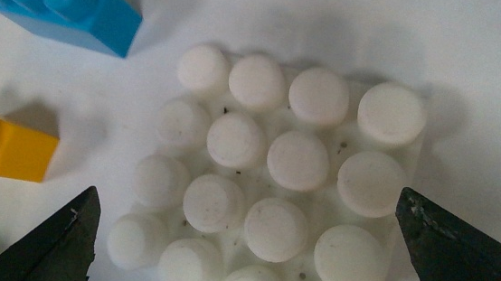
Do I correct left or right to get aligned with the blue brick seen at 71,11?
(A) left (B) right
A
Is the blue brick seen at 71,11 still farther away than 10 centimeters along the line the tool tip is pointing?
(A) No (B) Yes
B
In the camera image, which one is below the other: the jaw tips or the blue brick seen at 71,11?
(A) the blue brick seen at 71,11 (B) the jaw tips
B
